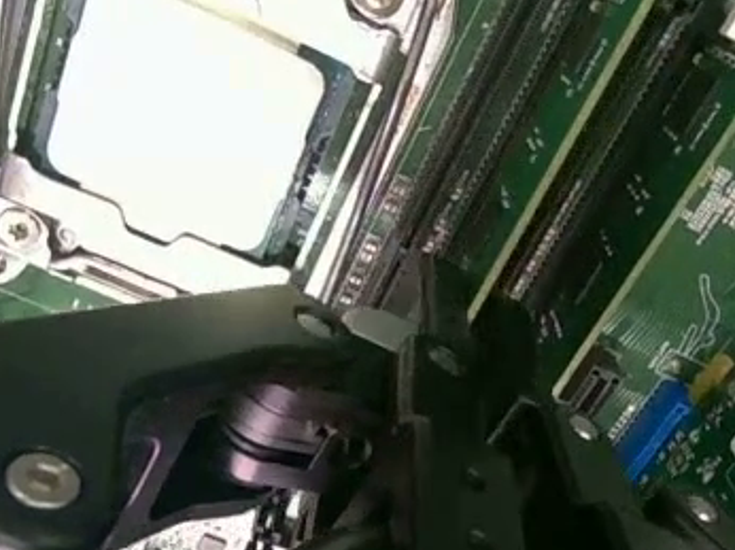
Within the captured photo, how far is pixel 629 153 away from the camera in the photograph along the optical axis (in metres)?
0.157

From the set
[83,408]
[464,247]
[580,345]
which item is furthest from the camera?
[464,247]

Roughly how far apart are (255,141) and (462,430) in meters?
0.076

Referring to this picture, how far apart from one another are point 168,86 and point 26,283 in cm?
5.7

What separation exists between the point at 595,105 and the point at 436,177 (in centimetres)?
3.2

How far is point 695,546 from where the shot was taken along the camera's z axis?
0.360ft

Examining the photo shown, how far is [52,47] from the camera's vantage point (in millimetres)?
154

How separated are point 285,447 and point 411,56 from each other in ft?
0.249

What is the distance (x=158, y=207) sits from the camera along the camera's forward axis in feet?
0.540

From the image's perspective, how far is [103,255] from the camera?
0.172 metres

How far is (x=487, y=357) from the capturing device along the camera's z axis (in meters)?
0.138

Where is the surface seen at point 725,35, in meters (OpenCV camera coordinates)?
(0.057, -0.038, 0.135)

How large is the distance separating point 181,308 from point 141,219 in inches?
2.54

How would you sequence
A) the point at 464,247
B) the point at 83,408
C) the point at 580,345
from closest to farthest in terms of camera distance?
1. the point at 83,408
2. the point at 580,345
3. the point at 464,247

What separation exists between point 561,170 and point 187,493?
9.4cm

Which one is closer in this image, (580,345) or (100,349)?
(100,349)

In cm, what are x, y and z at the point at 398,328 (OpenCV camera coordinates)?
(0.5, 0.9, 13.8)

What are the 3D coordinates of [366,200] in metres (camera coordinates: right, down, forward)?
(0.000, -0.014, 0.165)

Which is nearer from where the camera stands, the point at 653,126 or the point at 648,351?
the point at 653,126

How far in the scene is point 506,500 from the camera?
0.093 meters

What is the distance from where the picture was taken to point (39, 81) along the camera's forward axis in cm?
15.7

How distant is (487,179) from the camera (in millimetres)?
163

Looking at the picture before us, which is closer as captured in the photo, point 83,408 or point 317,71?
point 83,408
